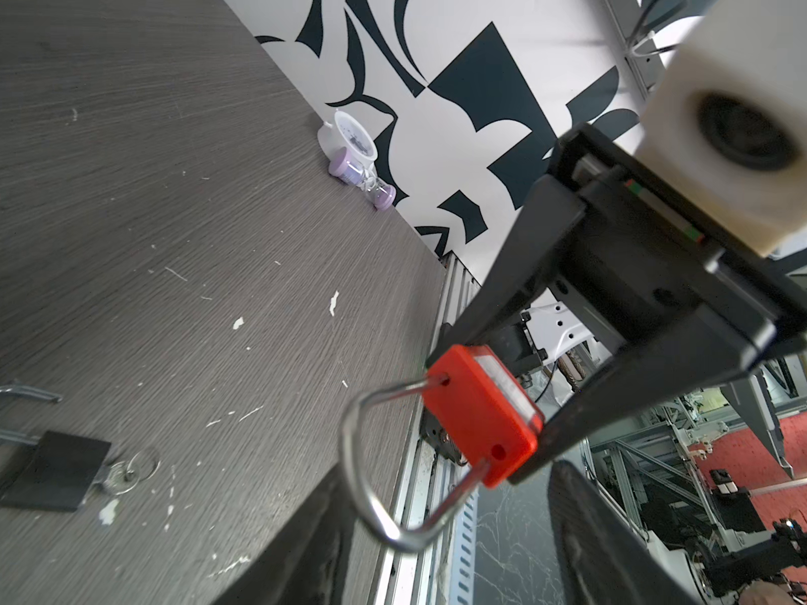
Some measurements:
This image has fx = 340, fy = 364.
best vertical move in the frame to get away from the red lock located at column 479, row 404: down
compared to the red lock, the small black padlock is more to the left in this shot.
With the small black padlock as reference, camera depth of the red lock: closer.
